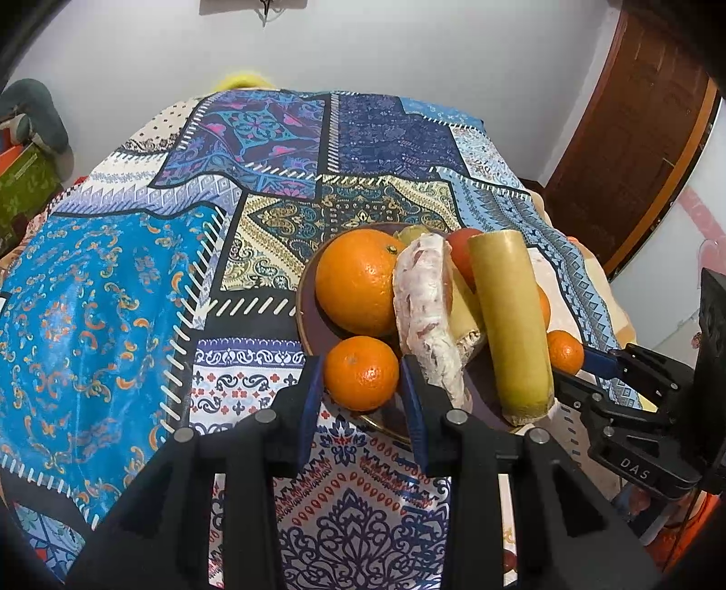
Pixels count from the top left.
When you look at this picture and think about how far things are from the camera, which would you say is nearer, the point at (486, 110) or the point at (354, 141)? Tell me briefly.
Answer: The point at (354, 141) sits closer.
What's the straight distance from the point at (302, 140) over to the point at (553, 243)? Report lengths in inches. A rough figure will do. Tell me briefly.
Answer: My estimate is 14 in.
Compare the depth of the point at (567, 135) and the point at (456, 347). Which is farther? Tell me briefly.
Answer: Looks like the point at (567, 135).
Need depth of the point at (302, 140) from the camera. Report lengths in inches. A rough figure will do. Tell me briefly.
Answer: It's 13 in away.
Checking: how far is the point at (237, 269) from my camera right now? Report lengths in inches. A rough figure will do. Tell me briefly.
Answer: Roughly 8 in from the viewpoint.
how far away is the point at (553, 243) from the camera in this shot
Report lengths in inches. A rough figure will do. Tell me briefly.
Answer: It's roughly 12 in from the lens.
